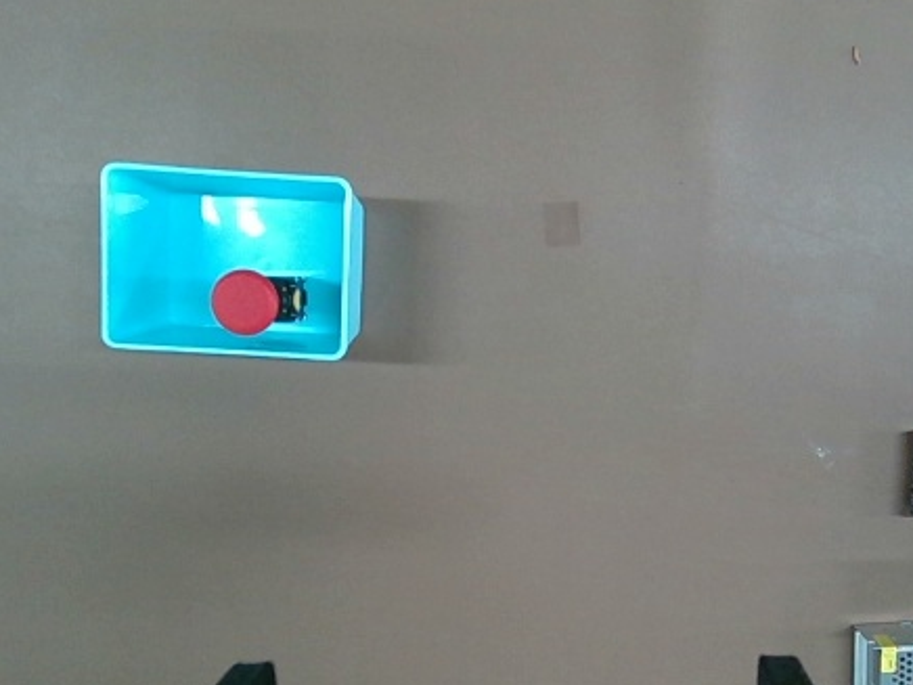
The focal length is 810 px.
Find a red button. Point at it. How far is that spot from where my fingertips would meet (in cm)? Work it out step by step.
Where the fingertips would meet: at (523, 678), depth: about 16.4 cm
Red button: at (243, 294), depth: about 47.0 cm
Ahead = object depth - fingertip depth = 47.0 - 16.4 = 30.6 cm
Right of the fingertips: about -18.1 cm
Down from the fingertips: about -10.7 cm
Straight-line distance = sqrt(ahead^2 + right^2 + down^2) = sqrt(30.6^2 + (-18.1)^2 + (-10.7)^2) = 37.1 cm
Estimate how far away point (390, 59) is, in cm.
53.6
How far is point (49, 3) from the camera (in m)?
0.520
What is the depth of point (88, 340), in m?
0.547
